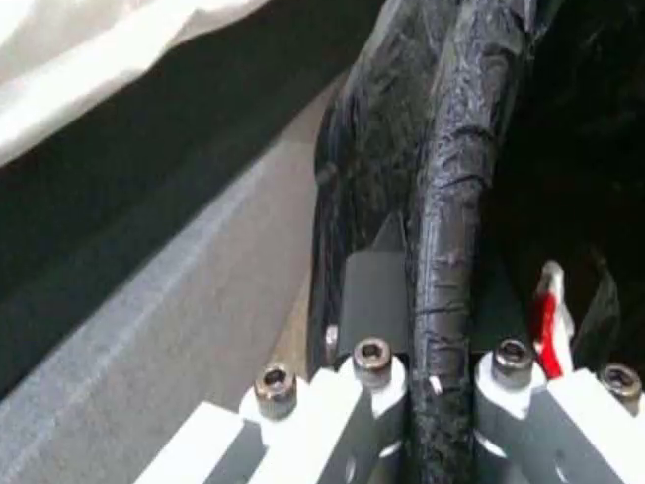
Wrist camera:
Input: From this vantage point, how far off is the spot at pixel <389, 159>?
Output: approx. 13.9 cm
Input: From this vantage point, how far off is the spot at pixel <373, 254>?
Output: approx. 12.0 cm
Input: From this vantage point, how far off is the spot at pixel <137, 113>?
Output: approx. 37.1 cm
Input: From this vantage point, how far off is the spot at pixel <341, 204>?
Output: approx. 16.4 cm
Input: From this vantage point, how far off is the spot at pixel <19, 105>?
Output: approx. 26.4 cm
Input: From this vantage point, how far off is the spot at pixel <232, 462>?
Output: approx. 8.2 cm
